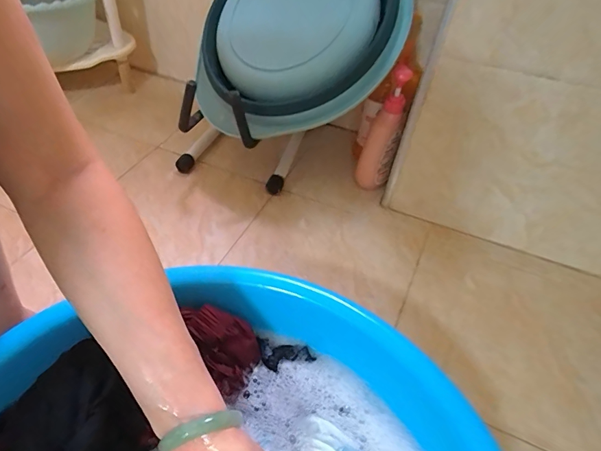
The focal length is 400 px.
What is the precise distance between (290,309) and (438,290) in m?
0.320

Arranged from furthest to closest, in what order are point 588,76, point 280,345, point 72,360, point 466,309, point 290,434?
point 466,309 > point 588,76 > point 280,345 > point 290,434 > point 72,360

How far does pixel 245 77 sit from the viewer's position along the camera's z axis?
699 mm

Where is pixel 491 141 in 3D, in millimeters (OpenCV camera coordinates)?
(280, -121, 635)

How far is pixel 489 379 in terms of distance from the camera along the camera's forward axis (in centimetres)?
55.8

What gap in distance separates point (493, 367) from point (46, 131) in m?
0.596

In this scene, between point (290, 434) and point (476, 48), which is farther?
point (476, 48)

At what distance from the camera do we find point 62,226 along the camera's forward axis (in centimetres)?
27.0

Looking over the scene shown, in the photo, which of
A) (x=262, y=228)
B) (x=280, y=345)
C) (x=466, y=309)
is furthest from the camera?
(x=262, y=228)

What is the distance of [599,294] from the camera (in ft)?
2.281

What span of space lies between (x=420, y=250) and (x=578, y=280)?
0.846 ft

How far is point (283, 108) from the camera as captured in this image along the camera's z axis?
0.693m

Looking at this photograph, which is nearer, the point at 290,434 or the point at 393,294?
the point at 290,434

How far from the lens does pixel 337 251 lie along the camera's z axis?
70.7 centimetres

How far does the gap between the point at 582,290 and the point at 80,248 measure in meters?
0.756

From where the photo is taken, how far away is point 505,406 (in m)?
0.532

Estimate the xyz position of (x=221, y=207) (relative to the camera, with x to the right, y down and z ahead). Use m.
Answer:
(-0.155, -0.032, 0.766)

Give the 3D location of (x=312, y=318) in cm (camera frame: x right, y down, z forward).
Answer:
(1.2, 10.1, 42.4)

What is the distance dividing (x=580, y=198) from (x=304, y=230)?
0.428 metres

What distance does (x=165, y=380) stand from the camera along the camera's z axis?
0.278 meters

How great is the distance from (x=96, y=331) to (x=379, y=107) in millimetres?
656

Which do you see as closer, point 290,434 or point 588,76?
point 290,434

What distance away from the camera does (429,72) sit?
601 mm
